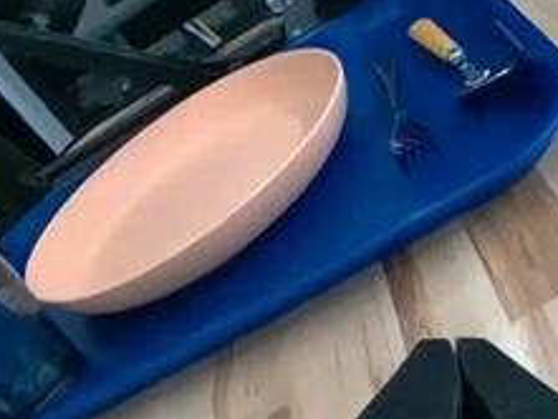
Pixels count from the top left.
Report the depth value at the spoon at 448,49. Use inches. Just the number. 21.0
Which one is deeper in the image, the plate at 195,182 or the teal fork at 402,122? plate
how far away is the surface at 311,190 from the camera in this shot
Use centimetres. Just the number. 50.7
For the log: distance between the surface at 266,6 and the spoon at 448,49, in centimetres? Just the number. 40.3
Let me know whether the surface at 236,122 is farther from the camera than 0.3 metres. yes
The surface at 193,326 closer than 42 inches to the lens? yes
